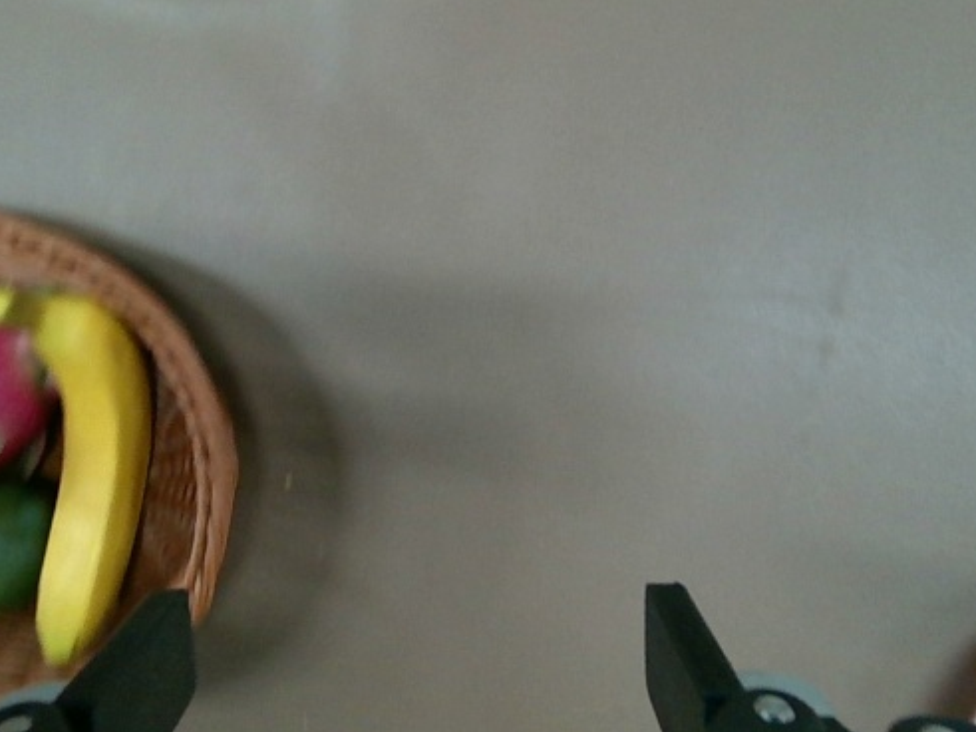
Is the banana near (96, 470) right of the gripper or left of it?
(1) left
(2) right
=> (1)
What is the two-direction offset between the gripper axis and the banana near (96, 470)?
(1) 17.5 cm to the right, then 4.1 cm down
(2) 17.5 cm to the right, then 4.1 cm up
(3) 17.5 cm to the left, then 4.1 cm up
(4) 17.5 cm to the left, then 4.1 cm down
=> (4)
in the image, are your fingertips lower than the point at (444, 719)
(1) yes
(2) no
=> (2)
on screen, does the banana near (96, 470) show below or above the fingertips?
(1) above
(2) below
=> (1)
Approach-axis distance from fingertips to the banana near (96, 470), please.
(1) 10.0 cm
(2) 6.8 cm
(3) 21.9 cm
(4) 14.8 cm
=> (3)
